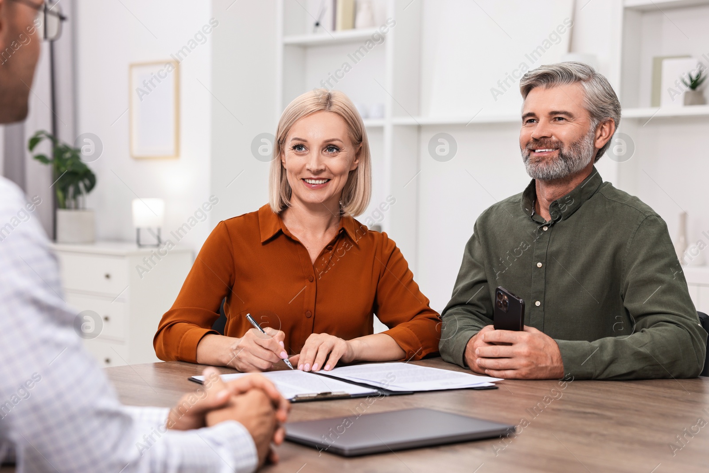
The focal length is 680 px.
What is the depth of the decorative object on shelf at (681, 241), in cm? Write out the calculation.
Opposite edges: (682, 210), (682, 264)
Real size ≈ 25.8 cm
Size in the image = 264 − 210 = 54 px
Depth = focal length × real size ÷ size in the image = 680 × 25.8 ÷ 54 = 324.9 cm
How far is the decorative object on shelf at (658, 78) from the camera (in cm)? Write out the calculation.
Opposite edges: (684, 55), (652, 106)
Real size ≈ 29.9 cm
Size in the image = √((684 − 652)² + (106 − 55)²) = 60 px
Depth = focal length × real size ÷ size in the image = 680 × 29.9 ÷ 60 = 338.9 cm
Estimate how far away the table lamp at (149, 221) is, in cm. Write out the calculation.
Opposite edges: (147, 198), (147, 246)
Real size ≈ 29.5 cm
Size in the image = 246 − 198 = 48 px
Depth = focal length × real size ÷ size in the image = 680 × 29.5 ÷ 48 = 417.9 cm
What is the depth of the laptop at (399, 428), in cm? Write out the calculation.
Opposite edges: (298, 443), (493, 421)
Real size ≈ 29.6 cm
Size in the image = √((493 − 298)² + (443 − 421)²) = 196 px
Depth = focal length × real size ÷ size in the image = 680 × 29.6 ÷ 196 = 102.7 cm
